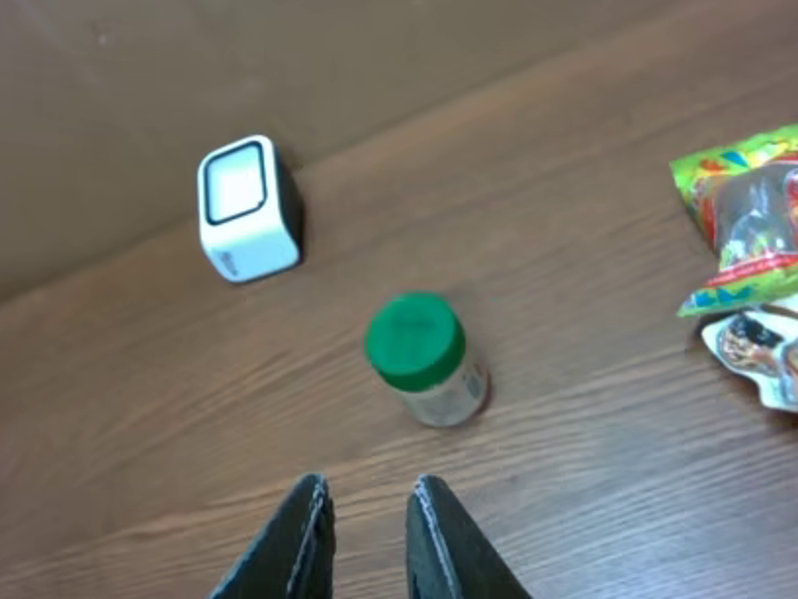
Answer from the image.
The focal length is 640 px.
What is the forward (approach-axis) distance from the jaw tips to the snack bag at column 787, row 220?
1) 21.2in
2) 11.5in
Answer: 2)
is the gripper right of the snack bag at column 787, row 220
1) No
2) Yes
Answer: 1)
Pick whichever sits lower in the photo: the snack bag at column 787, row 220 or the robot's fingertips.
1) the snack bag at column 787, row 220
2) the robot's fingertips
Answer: 2)
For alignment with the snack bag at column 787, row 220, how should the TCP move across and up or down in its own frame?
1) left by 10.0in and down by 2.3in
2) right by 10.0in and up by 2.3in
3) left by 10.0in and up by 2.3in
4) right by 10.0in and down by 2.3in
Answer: 4)
